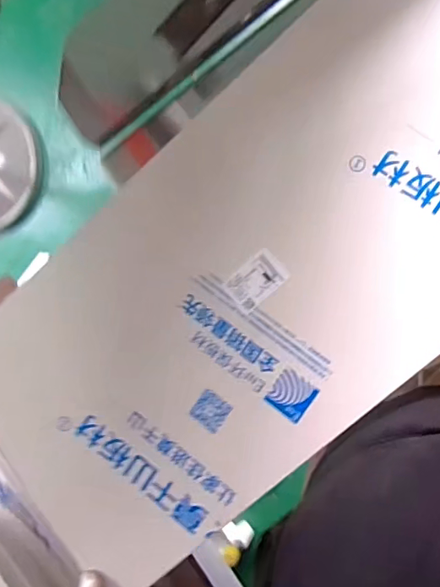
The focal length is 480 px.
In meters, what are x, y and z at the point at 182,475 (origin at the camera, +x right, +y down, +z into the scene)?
(-0.030, 0.188, 0.490)

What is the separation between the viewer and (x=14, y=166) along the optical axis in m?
1.737

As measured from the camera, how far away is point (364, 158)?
449mm

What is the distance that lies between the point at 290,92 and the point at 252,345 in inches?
9.99

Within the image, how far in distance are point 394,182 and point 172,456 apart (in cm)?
34.9

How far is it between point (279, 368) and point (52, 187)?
1.441 meters

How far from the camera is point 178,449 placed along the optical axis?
495 mm

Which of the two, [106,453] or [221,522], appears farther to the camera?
[106,453]

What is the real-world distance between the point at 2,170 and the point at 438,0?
154.4cm

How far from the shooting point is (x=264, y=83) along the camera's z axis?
19.46 inches

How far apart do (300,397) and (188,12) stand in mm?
398

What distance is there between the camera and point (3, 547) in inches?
26.49

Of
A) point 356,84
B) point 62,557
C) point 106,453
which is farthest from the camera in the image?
point 62,557

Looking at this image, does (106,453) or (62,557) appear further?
(62,557)

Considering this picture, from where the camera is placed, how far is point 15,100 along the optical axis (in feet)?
6.308

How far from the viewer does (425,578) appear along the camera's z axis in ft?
0.803

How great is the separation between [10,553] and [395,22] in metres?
0.779

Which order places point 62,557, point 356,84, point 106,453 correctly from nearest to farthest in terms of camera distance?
1. point 356,84
2. point 106,453
3. point 62,557

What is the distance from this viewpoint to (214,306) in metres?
0.494

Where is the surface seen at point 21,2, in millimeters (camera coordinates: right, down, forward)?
(-600, -932, 1785)

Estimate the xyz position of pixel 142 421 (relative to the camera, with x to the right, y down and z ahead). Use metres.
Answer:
(-0.071, 0.136, 0.510)

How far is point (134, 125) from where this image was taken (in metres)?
0.541

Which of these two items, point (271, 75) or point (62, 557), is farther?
point (62, 557)
